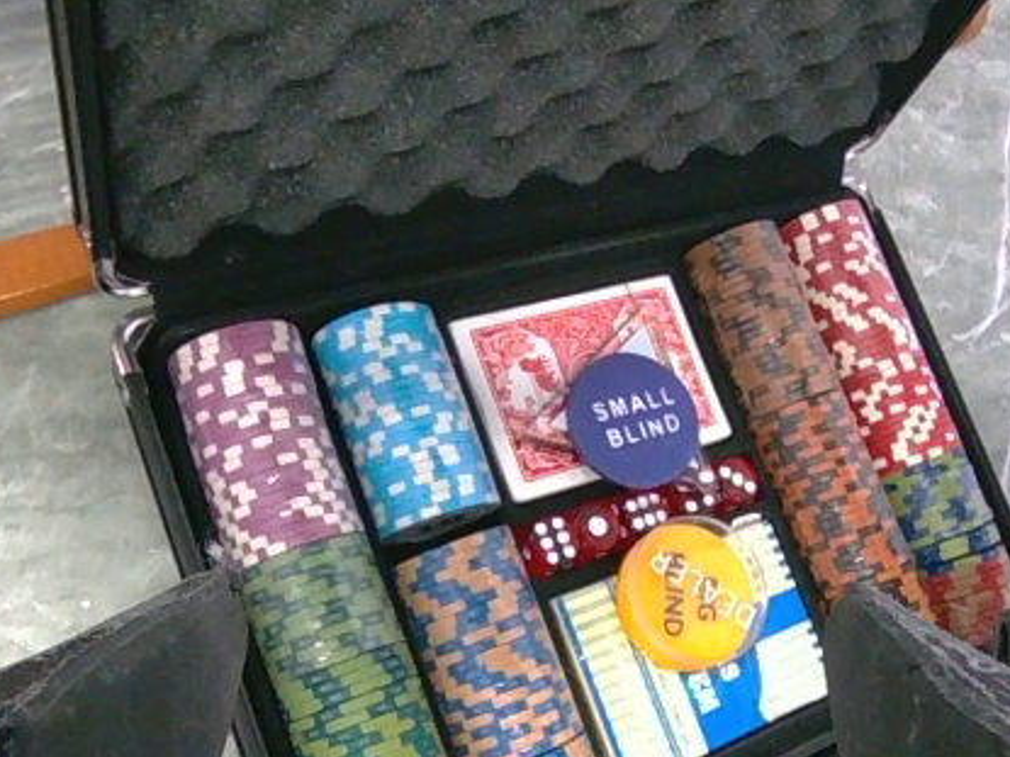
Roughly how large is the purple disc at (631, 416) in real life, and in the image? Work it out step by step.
Actual span ~ 4.7 cm
Edges: (631, 354), (631, 488)
Span in pixels = 488 - 354 = 134 px
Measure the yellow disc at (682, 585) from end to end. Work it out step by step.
Actual span ~ 4.9 cm
Edges: (654, 529), (721, 662)
Span in pixels = sqrt((721 - 654)**2 + (662 - 529)**2) = 149 px
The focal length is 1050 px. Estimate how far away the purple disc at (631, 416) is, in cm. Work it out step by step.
Distance = focal length * actual span / span in pixels = 1050 * 4.7 / 134 = 36.8 cm
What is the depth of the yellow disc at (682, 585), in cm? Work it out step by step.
Distance = focal length * actual span / span in pixels = 1050 * 4.9 / 149 = 34.5 cm
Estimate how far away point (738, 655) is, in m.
0.36
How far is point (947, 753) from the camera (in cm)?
9.9
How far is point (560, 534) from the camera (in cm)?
34.3
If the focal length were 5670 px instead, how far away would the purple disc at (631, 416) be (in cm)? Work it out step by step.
Distance = focal length * actual span / span in pixels = 5670 * 4.7 / 134 = 198.9 cm
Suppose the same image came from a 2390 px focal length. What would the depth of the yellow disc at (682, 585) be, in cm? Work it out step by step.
Distance = focal length * actual span / span in pixels = 2390 * 4.9 / 149 = 78.6 cm
